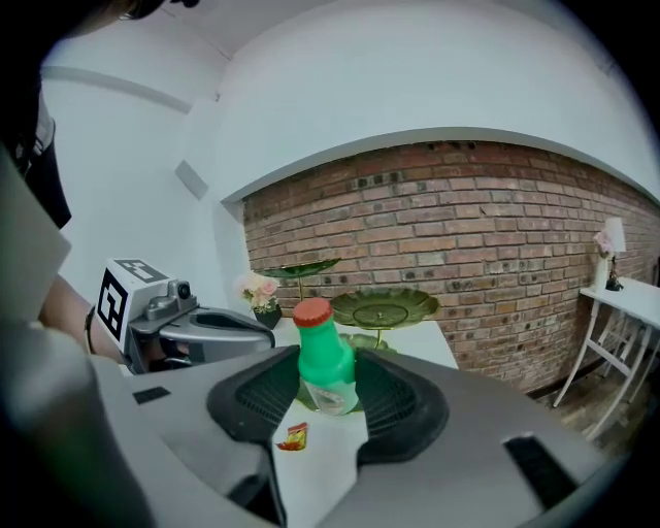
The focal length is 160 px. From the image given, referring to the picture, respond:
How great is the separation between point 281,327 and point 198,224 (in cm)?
76.1

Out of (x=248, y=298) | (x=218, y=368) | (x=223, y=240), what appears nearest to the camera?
(x=218, y=368)

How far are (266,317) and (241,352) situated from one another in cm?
52.0

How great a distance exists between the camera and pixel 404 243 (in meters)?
0.59

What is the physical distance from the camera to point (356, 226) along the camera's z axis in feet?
2.13

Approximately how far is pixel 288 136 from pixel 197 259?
0.78m

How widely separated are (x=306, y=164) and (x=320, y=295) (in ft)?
1.97

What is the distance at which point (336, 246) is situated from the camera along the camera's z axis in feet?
2.27

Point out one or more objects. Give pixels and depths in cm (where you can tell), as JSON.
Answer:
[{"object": "red packet", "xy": [296, 435]}, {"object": "small green bottle", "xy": [326, 362], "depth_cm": 9.3}]

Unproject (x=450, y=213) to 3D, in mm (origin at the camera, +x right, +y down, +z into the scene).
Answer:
(468, -226, 510)

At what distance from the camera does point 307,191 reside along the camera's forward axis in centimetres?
69.8

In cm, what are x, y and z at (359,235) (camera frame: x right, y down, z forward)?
(12.0, -15.1, 65.1)

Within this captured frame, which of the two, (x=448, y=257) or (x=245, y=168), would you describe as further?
(x=245, y=168)

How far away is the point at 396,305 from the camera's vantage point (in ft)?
0.96

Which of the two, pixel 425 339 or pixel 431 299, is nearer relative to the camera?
pixel 431 299

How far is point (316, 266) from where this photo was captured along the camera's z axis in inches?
9.70

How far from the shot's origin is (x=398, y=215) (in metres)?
0.58

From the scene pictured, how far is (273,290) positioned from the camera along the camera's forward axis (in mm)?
461
